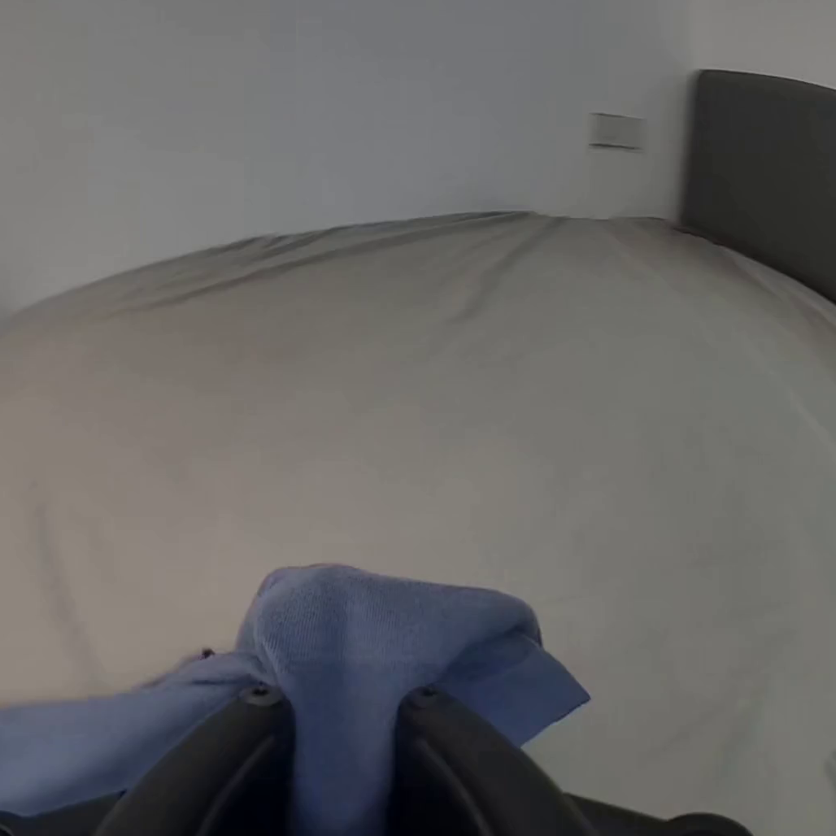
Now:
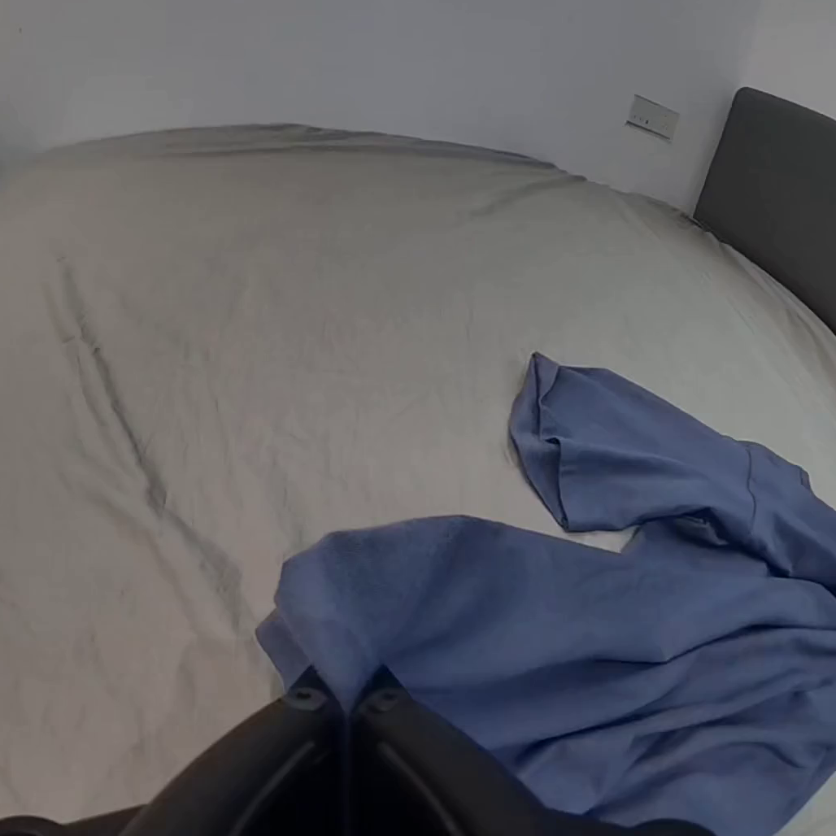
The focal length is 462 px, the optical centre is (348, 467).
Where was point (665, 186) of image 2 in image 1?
[646, 199]
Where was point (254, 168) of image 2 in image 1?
[219, 315]
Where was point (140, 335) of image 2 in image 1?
[123, 606]
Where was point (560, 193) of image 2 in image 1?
[544, 250]
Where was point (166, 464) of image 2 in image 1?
hidden
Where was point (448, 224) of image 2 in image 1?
[434, 347]
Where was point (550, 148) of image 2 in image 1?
[520, 195]
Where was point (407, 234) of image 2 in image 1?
[390, 380]
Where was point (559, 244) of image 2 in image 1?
[558, 333]
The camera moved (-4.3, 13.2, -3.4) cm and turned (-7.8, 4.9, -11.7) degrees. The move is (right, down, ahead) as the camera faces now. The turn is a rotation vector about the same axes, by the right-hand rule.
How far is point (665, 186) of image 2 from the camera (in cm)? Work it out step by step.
Match in image 1: (646, 199)
Lens distortion: too large to triangulate
Depth by eye ~ 103.8 cm
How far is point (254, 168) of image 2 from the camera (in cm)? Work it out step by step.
Match in image 1: (219, 315)
Lens distortion: too large to triangulate
Depth by eye ~ 67.9 cm
